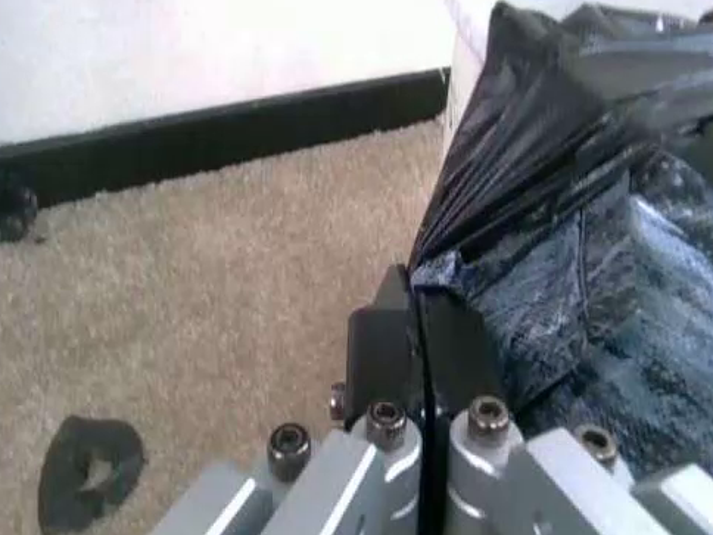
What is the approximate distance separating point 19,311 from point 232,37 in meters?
0.248

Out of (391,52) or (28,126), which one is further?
(391,52)

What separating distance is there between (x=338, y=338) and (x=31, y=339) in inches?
9.36

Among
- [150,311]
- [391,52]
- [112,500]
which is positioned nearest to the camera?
[112,500]

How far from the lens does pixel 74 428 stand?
33.5 centimetres

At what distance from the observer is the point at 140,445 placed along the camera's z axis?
336mm

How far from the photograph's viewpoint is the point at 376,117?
1.870ft

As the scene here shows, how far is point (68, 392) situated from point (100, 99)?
19.0 cm

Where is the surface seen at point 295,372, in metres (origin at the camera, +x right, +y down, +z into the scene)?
(-0.049, 0.064, 0.388)

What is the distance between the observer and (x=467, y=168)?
0.416ft

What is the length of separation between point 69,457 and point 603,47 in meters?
0.359

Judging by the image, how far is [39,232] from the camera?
417 mm

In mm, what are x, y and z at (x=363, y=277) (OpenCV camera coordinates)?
(7, 8, 455)

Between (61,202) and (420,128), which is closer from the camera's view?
(61,202)

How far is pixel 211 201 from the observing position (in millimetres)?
473

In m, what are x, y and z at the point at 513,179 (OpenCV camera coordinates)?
(0.038, -0.016, 0.115)

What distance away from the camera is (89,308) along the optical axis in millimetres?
387

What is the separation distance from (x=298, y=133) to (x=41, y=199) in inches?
9.74

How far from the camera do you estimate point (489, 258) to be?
11.6 cm

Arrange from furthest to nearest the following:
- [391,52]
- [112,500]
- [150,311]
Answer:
1. [391,52]
2. [150,311]
3. [112,500]

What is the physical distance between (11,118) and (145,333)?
0.555 ft

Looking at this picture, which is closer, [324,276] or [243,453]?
[243,453]

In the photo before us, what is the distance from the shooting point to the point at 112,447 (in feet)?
1.093
